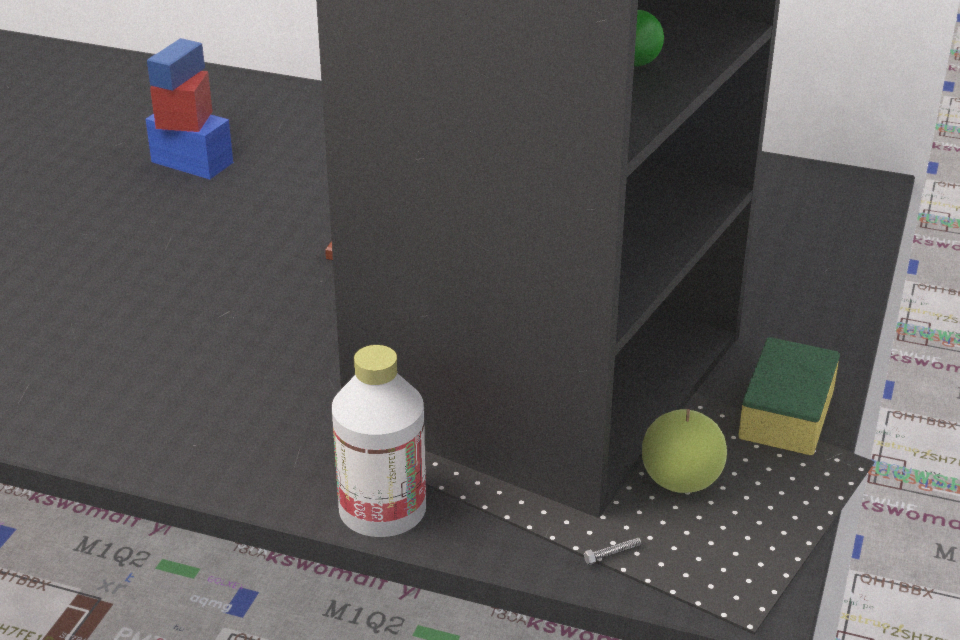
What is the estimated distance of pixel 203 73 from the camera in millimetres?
1547

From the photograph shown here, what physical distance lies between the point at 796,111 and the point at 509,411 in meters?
0.608

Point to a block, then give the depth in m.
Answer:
(192, 147), 1.551 m

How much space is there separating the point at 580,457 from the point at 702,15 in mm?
352

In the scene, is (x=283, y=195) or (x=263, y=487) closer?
(x=263, y=487)

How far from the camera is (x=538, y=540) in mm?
1126

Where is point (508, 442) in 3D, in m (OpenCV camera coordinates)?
(0.022, 0.093, 1.151)

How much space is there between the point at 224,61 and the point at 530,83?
88.5 cm

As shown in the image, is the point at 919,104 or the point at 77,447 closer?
the point at 77,447

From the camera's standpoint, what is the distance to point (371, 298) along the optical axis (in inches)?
45.26

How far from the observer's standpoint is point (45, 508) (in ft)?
7.425

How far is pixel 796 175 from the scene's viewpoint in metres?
1.571

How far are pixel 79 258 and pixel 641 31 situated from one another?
2.077 ft

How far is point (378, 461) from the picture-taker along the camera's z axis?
3.566 feet

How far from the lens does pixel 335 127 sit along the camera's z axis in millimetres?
1080

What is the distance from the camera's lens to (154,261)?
1436 millimetres

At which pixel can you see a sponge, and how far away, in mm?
(789, 396), 1199 mm

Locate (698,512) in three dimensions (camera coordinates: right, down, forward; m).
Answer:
(0.165, 0.145, 1.147)

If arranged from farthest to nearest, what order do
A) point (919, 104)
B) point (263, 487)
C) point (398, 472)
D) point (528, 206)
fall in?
1. point (919, 104)
2. point (263, 487)
3. point (398, 472)
4. point (528, 206)
